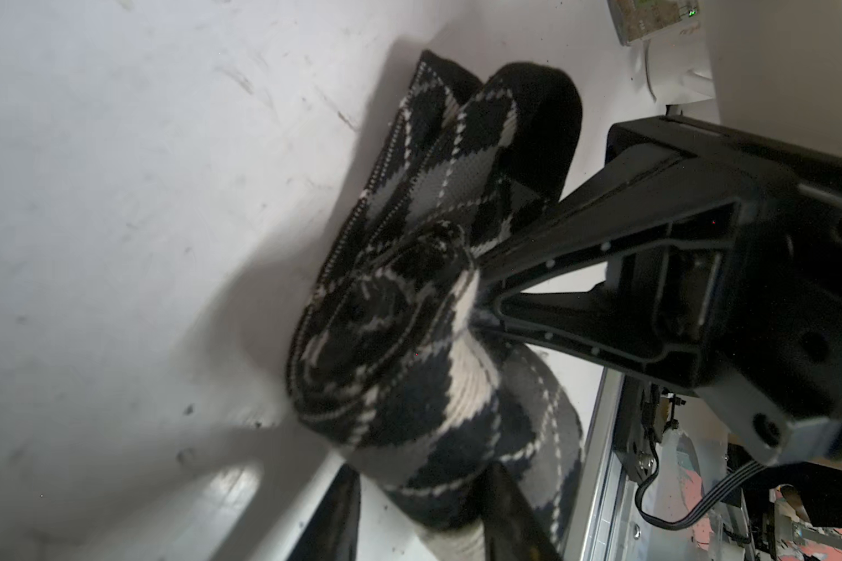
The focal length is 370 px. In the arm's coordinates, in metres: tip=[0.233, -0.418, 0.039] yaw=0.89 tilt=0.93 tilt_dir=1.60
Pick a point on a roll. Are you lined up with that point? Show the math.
Roll: pixel (385, 338)
Spot straight below the gripper: (417, 482)
Error right in the image ≈ -0.014 m
Error up in the image ≈ 0.035 m
Image right, in the arm's axes = (cos(yaw), sin(yaw)) = (cos(0.89), sin(0.89)) = (0.629, 0.777)
Image up, in the arm's axes = (-sin(yaw), cos(yaw)) = (-0.777, 0.629)
Move = error right × image right + error up × image up = -0.014 × (0.629, 0.777) + 0.035 × (-0.777, 0.629) = (-0.036, 0.011) m
New position = tip + move = (0.233, -0.418) + (-0.036, 0.011) = (0.197, -0.407) m
Length of the move = √((-0.036)² + 0.011²) = 0.038 m
Lined up (within 0.02 m)? 0.038 ≥ 0.02, so no
